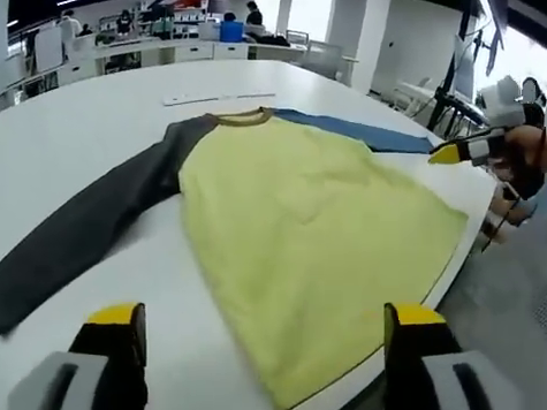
The depth gap between the spot at pixel column 162, row 274 and the farther spot at pixel column 283, row 136 is 0.21 m.
distance from the spot at pixel column 271, row 304 to the spot at pixel column 167, row 68 is roughly 0.95 m
Comparing how far the spot at pixel column 348, row 334 and the spot at pixel column 90, row 47 are from the camera, the farther is the spot at pixel column 90, row 47.
